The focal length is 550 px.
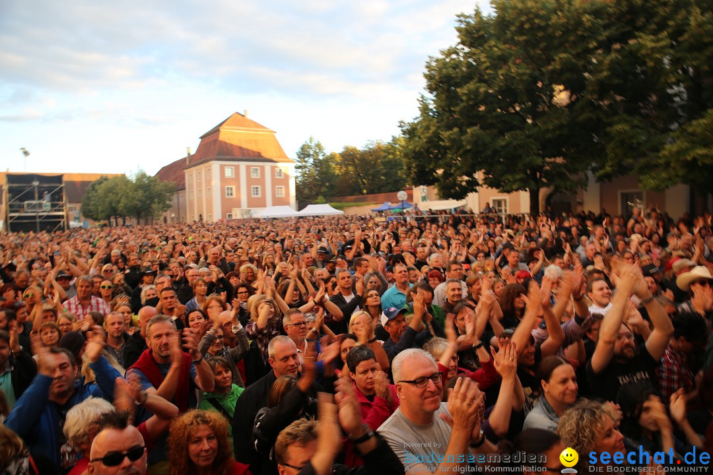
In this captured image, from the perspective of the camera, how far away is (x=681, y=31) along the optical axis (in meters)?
16.4

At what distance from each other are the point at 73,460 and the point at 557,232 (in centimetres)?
1226

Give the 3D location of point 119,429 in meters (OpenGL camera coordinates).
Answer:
(-1.21, -0.99, -2.84)

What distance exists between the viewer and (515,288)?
5.54 metres

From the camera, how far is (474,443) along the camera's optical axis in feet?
9.09

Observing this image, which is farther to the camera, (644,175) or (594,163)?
(594,163)

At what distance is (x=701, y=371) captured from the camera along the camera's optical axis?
3.69m

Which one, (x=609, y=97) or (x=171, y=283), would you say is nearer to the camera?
(x=171, y=283)

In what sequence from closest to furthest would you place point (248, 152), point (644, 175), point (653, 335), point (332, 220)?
1. point (653, 335)
2. point (644, 175)
3. point (332, 220)
4. point (248, 152)

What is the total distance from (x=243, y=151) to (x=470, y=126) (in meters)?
52.4

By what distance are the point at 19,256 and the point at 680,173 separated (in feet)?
58.2

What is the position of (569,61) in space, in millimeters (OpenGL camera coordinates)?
(6884, 5710, -17922)

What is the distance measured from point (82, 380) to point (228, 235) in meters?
21.2

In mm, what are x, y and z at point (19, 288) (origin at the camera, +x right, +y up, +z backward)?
(-5272, -800, -8672)

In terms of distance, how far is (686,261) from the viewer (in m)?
6.85

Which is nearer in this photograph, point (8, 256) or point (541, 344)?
point (541, 344)

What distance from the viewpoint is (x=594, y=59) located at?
17703mm

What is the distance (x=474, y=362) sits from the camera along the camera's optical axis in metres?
4.41

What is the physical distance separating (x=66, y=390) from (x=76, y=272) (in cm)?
749

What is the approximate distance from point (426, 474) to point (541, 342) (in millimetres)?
2343

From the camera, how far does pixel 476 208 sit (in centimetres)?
3147

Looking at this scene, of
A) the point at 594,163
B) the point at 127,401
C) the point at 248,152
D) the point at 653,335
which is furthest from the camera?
the point at 248,152

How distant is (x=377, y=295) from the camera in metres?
6.30
